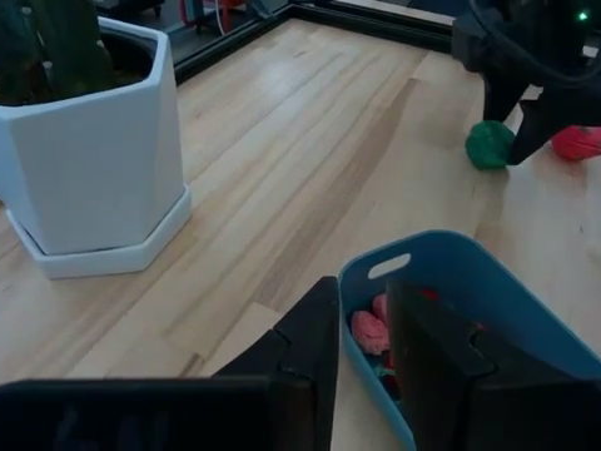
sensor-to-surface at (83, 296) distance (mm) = 291
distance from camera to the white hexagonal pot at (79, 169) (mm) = 238
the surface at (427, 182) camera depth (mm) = 393
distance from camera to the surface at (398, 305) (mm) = 91
